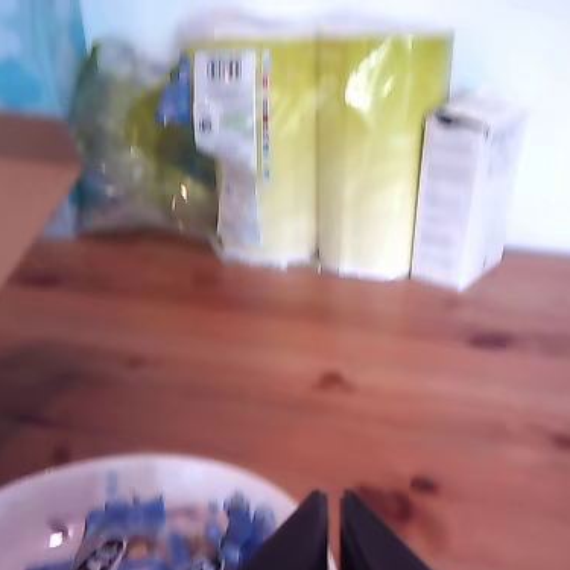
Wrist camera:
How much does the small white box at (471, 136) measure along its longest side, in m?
I make the small white box at (471, 136) about 0.163 meters.
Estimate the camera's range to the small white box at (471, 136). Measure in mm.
The small white box at (471, 136) sits about 563 millimeters away.
